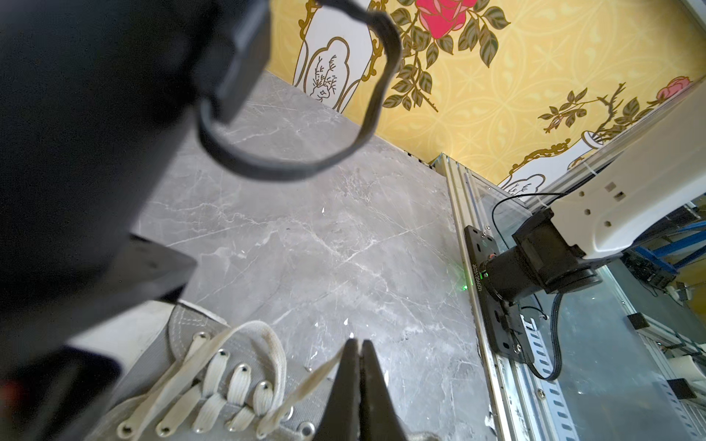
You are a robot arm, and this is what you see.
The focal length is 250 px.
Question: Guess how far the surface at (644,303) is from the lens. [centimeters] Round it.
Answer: Around 68 centimeters.

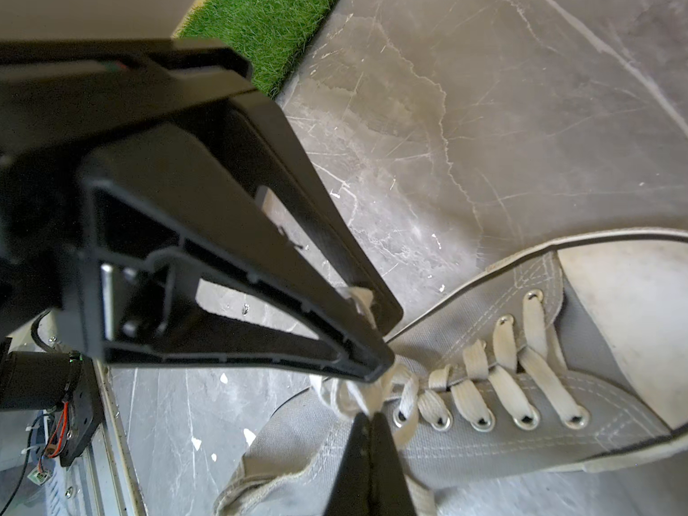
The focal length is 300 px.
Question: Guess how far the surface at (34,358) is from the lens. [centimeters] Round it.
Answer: Around 39 centimeters.

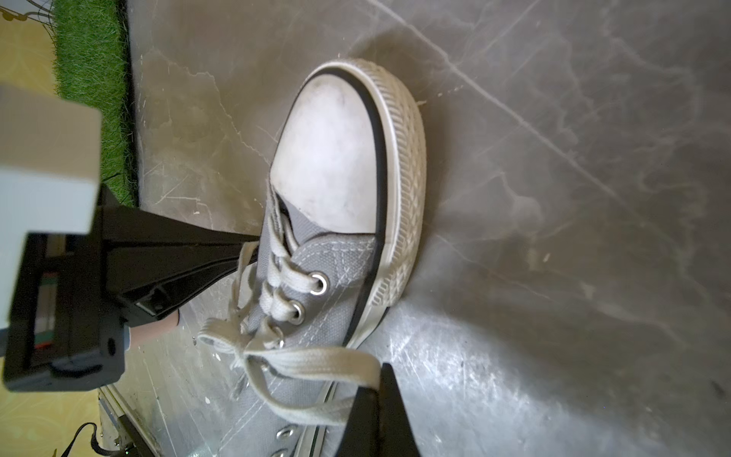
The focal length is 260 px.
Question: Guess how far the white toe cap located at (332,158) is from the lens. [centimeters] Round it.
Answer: Around 10 centimeters.

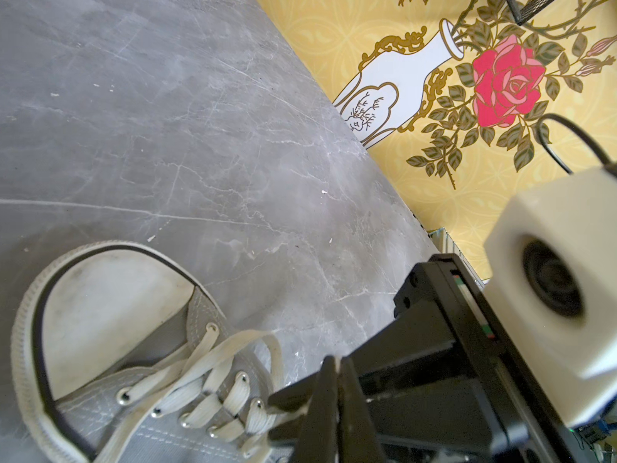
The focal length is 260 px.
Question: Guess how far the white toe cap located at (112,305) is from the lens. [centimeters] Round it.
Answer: Around 14 centimeters.

